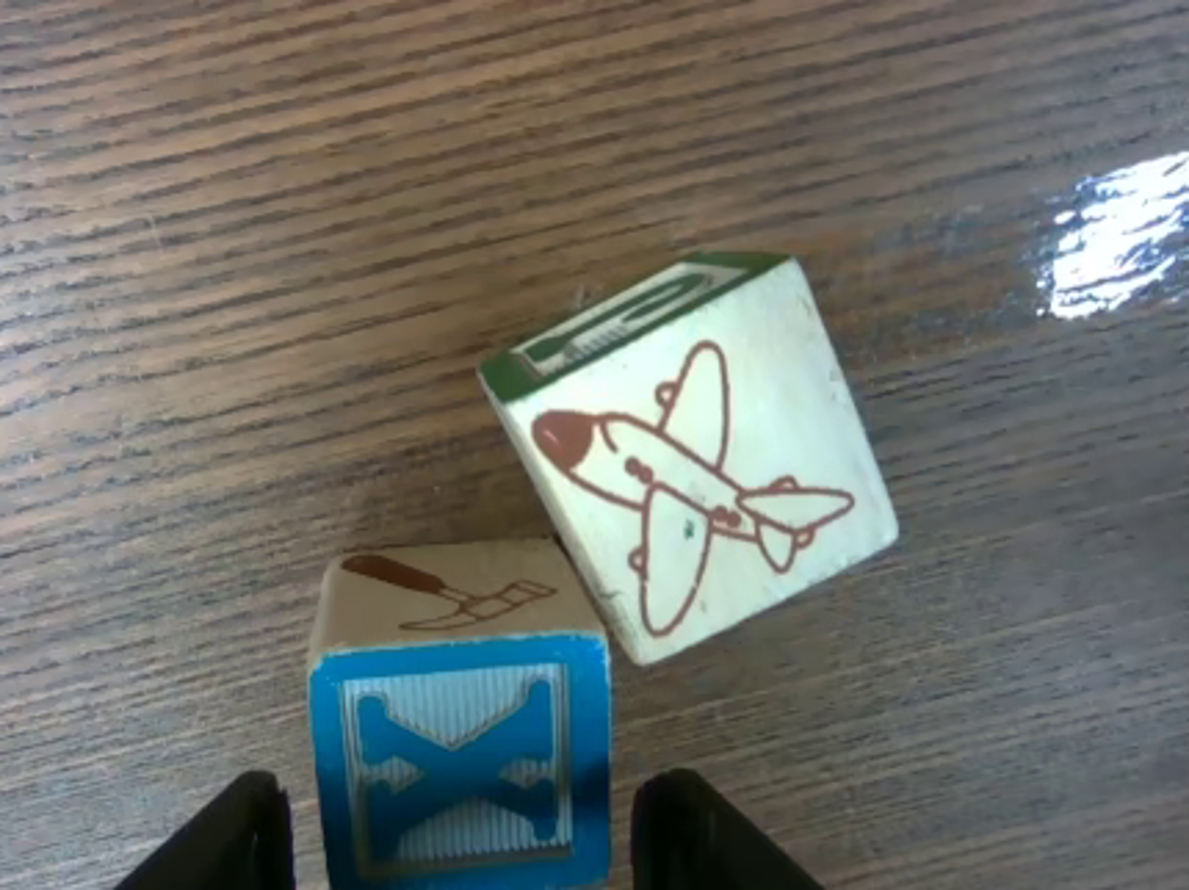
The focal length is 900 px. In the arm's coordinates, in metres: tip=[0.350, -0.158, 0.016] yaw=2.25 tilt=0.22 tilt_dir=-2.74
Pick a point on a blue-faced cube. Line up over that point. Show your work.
Blue-faced cube: pixel (460, 659)
Going straight down, the gripper lands at: (471, 817)
Error right in the picture ≈ -0.001 m
Error up in the picture ≈ 0.019 m
Picture right, in the arm's axes = (cos(yaw), sin(yaw)) = (cos(2.25), sin(2.25)) = (-0.628, 0.778)
Picture up, in the arm's axes = (-sin(yaw), cos(yaw)) = (-0.778, -0.628)
Move = error right × picture right + error up × picture up = -0.001 × (-0.628, 0.778) + 0.019 × (-0.778, -0.628) = (-0.014, -0.013) m
New position = tip + move = (0.350, -0.158) + (-0.014, -0.013) = (0.336, -0.171) m
Length of the move = √((-0.014)² + (-0.013)²) = 0.019 m
Lined up to begin with (within 0.02 m)? 0.019 < 0.02, so yes
